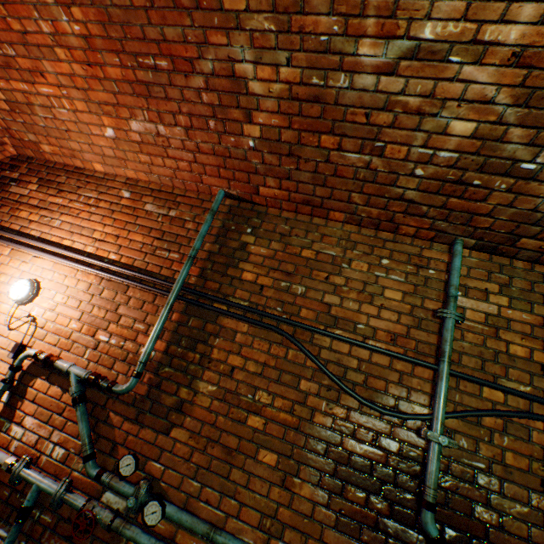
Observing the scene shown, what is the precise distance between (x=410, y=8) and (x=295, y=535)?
3085 millimetres

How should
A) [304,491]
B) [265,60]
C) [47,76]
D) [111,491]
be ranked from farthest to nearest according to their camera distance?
[47,76], [111,491], [304,491], [265,60]

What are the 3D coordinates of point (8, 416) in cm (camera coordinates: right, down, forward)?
(-224, 123, 231)

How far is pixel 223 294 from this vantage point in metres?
2.48

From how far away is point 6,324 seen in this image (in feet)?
8.46

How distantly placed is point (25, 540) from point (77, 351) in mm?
1315

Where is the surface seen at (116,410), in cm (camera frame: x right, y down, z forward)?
(-127, 113, 222)

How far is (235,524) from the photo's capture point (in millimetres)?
1854

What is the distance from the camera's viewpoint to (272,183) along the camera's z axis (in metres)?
2.51

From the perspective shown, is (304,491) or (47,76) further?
(47,76)

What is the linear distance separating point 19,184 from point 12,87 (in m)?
1.16

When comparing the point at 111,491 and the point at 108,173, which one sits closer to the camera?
the point at 111,491

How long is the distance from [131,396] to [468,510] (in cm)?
252

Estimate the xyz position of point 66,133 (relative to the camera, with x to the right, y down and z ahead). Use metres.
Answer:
(-2.21, -1.49, 2.93)

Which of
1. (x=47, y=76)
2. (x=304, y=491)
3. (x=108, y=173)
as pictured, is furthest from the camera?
(x=108, y=173)

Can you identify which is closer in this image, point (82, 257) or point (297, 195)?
point (297, 195)

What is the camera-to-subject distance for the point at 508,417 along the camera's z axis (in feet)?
6.20

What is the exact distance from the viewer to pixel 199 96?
6.79 feet

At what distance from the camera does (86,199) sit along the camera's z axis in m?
3.12

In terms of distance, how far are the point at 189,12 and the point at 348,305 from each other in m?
2.27

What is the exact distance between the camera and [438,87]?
60.4 inches

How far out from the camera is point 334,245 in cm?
254

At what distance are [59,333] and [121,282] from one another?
71 cm
